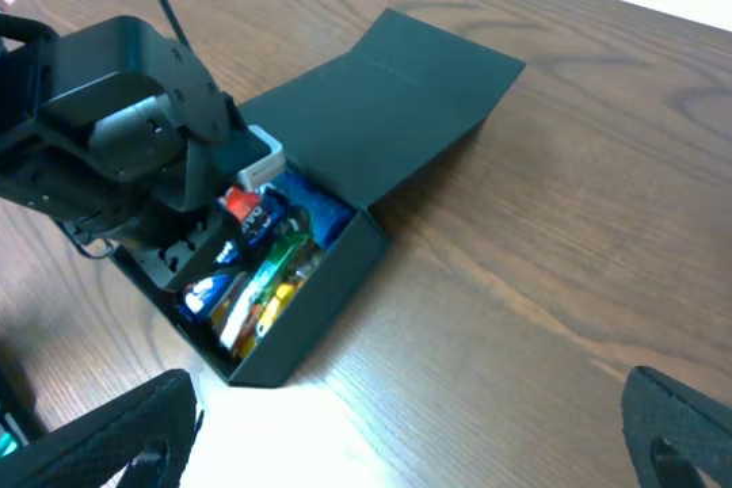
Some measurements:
- the lid distance along gripper axis: 39cm
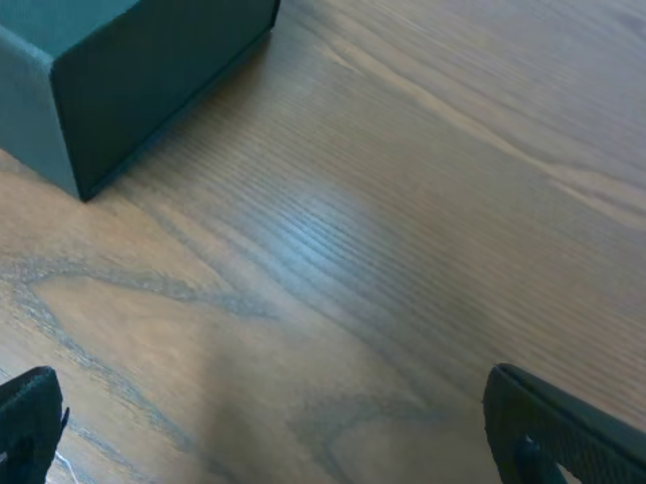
- the box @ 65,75 distance along gripper axis: 8cm
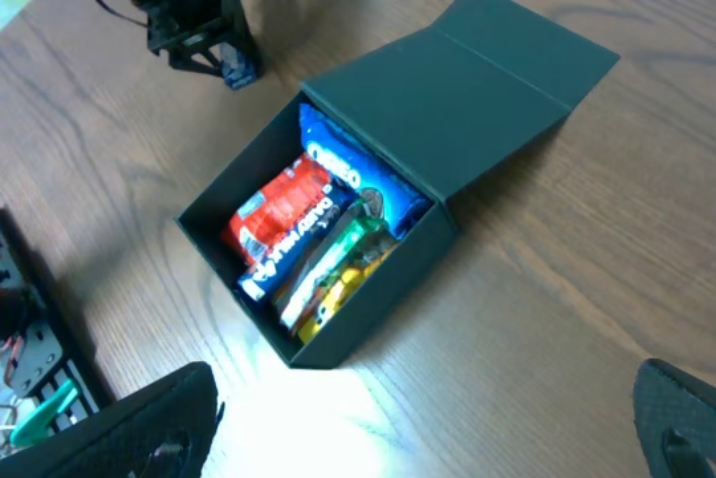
- the blue Oreo pack @ 398,205 distance along gripper axis: 26cm
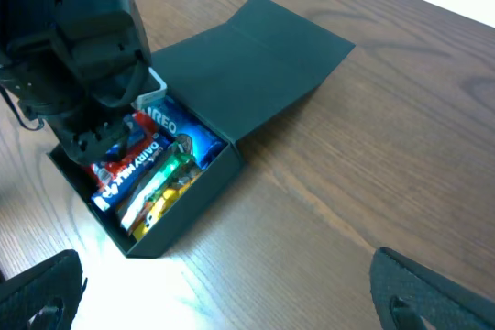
- the blue Oreo pack @ 201,142 distance along gripper axis: 27cm
